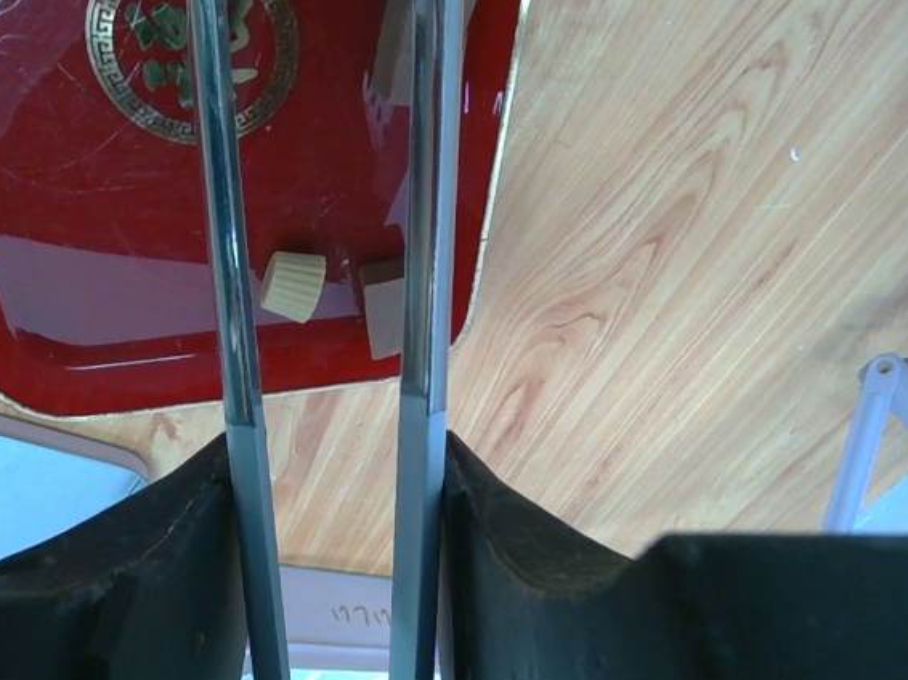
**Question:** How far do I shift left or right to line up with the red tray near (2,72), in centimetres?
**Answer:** left 9.0 cm

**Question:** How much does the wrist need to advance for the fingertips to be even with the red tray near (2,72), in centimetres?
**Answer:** 8.7 cm

